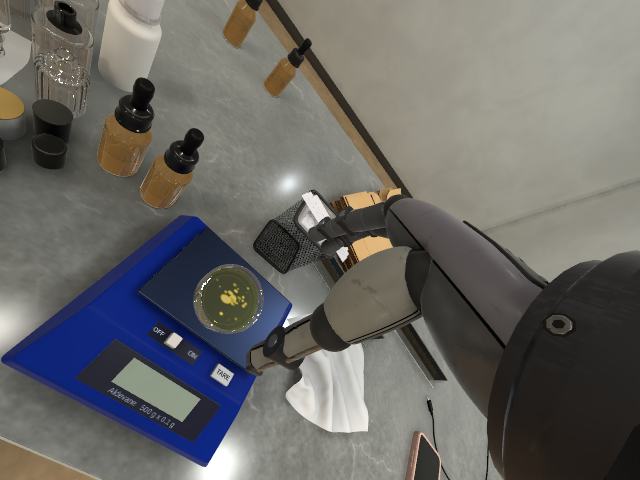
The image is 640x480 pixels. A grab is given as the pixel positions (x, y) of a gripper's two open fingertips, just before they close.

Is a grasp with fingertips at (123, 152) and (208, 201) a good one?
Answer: No

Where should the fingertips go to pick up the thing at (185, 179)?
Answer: [[139, 131], [218, 179]]

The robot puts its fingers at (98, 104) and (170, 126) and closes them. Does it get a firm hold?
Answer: Yes

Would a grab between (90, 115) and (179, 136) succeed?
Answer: No

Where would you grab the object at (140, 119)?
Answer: [[90, 96], [174, 129]]

